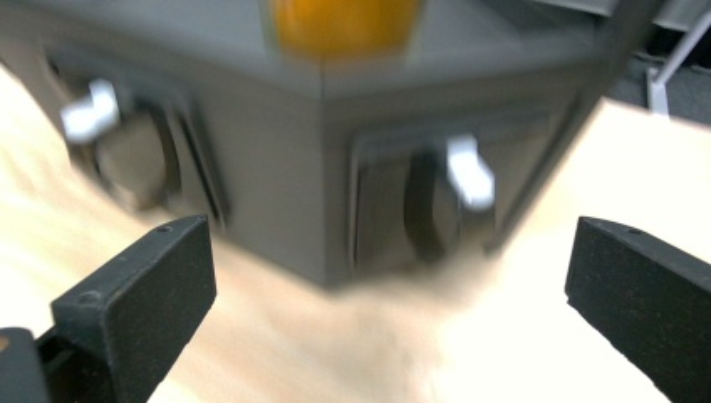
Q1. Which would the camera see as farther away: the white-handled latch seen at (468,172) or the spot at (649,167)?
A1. spot at (649,167)

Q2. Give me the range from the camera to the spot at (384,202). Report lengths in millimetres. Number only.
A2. 150

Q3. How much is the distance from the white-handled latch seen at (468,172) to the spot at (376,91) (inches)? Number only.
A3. 1.8

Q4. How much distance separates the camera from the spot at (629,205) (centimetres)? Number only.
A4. 27.7

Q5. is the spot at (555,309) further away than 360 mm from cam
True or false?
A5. false

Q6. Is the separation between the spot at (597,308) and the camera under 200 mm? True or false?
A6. true

